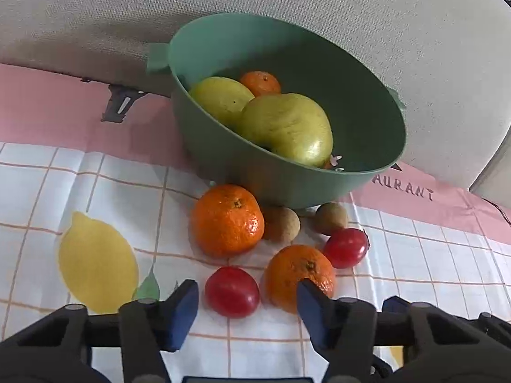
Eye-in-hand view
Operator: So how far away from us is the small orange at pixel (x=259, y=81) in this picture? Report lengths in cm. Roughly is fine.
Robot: 30 centimeters from the camera.
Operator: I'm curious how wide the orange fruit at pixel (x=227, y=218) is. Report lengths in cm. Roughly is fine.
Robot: Roughly 4 centimeters.
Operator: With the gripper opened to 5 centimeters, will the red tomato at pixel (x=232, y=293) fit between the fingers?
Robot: yes
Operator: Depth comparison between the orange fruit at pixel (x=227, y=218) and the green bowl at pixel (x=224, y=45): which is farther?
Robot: The green bowl is further.
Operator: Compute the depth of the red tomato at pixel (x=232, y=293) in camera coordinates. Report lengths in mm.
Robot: About 182 millimeters from the camera.
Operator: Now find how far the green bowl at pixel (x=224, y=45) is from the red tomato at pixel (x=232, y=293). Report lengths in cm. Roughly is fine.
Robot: Close to 22 centimeters.
